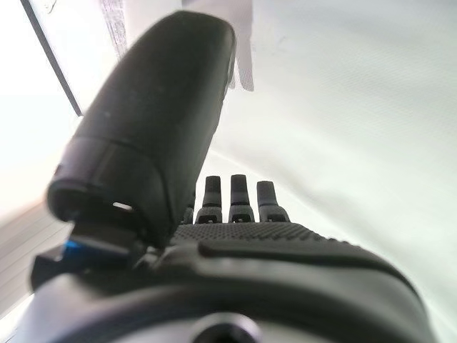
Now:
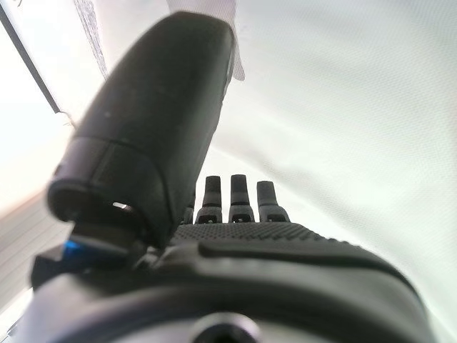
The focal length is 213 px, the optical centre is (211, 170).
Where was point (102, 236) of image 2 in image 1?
on the gripper
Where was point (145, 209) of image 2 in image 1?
on the gripper
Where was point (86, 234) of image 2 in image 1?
on the gripper
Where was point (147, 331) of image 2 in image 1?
on the gripper
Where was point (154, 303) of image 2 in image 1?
on the gripper
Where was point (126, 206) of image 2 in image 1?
on the gripper
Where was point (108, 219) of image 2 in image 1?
on the gripper
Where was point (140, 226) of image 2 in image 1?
on the gripper
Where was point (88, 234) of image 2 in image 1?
on the gripper
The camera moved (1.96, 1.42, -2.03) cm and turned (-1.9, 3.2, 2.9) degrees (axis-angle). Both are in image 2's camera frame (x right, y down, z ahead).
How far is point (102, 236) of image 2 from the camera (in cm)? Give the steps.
Same point in image 1: it moves with the camera, so can't triangulate
Estimated depth ≈ 5.2 cm
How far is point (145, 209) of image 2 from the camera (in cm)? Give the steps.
Same point in image 1: it moves with the camera, so can't triangulate
Estimated depth ≈ 5.1 cm
